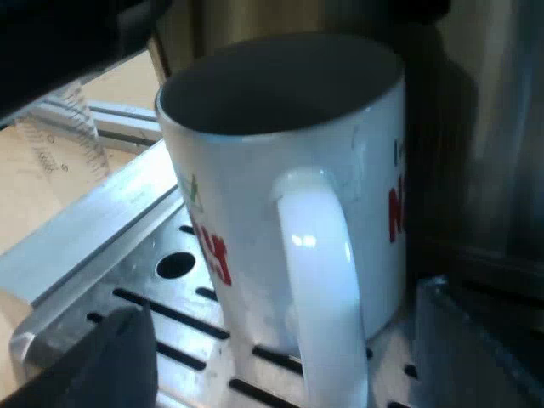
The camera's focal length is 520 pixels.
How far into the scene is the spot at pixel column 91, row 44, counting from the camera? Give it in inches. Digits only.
4

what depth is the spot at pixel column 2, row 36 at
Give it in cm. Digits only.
10

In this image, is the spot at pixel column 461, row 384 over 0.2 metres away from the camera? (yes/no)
No

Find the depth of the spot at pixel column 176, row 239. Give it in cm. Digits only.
26

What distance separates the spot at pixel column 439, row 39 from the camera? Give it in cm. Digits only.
17

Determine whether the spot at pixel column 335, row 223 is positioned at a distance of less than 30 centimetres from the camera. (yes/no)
Yes

